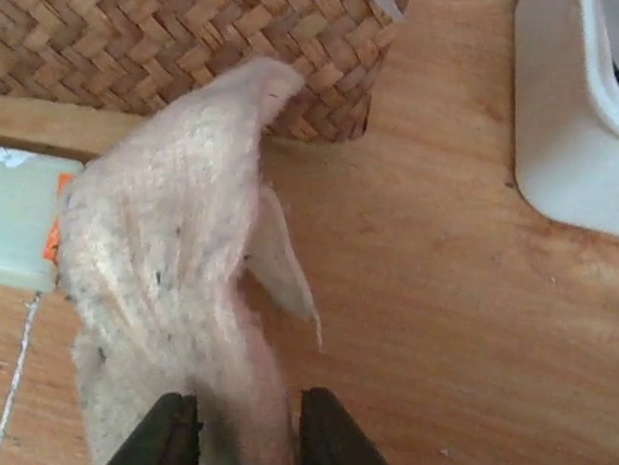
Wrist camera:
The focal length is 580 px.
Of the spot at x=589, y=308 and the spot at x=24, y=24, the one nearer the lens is the spot at x=24, y=24.
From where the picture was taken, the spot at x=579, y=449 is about 22.1 centimeters away.
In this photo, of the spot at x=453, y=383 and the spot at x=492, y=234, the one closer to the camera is the spot at x=453, y=383.
